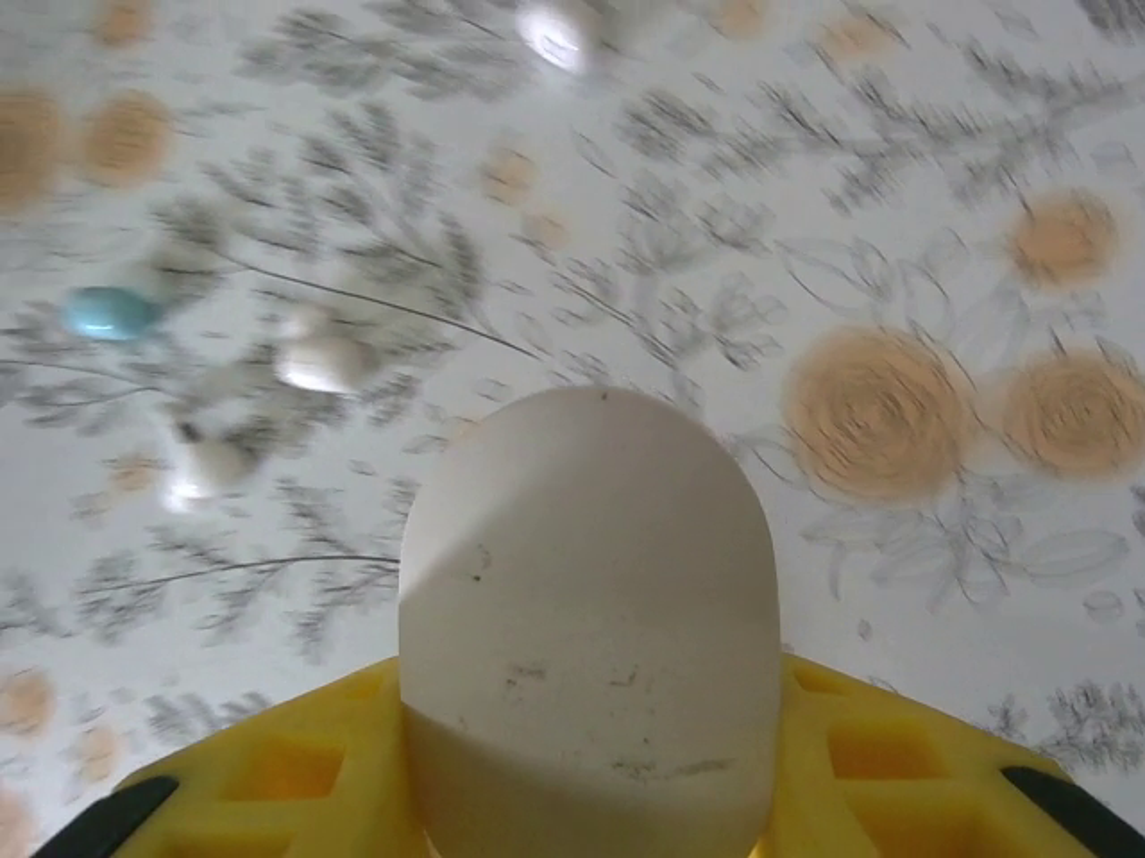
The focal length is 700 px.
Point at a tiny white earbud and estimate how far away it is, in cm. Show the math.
Position in the image: (562, 31)
Edges: (521, 36), (602, 36)
Apparent size = 602 - 521 = 81 px
True size ≈ 2.0 cm
Distance from the camera = focal length * true size / apparent size = 700 * 2.0 / 81 = 17.3 cm
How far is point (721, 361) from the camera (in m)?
0.16
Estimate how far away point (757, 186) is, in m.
0.17
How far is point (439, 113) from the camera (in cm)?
18.4
